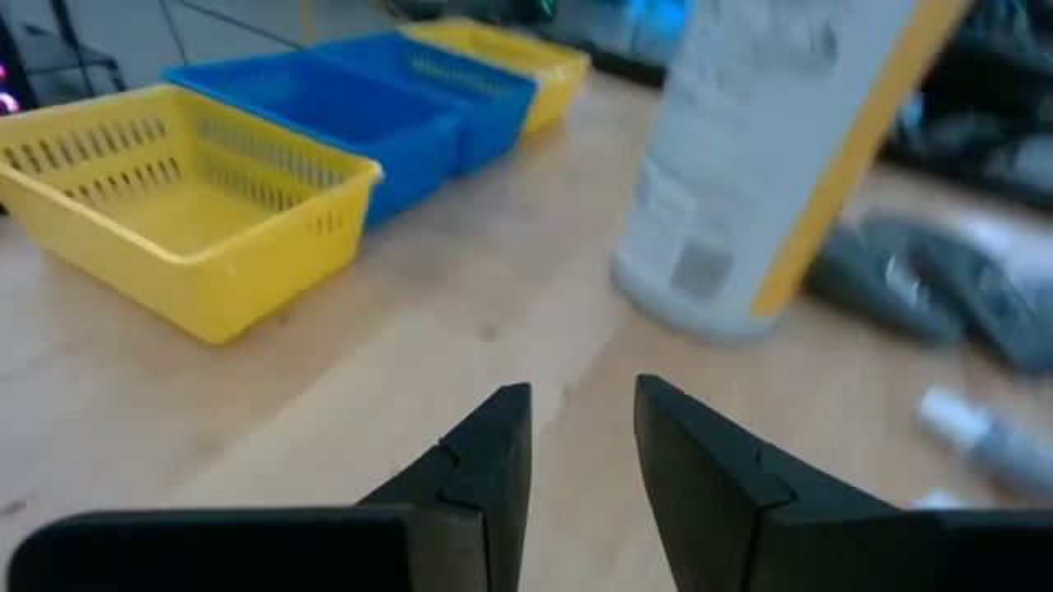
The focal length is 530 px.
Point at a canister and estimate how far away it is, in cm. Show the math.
Location: (774, 165)
Edge pixels: (669, 72), (852, 183)
Apparent size = sqrt((852 - 669)^2 + (183 - 72)^2) = 214 px
True size ≈ 9.9 cm
Distance from the camera = focal length * true size / apparent size = 530 * 9.9 / 214 = 24.5 cm
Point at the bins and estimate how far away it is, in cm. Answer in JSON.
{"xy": [196, 208], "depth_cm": 31.3}
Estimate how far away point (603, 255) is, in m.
0.347
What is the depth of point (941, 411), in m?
0.257
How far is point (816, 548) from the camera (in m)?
0.049
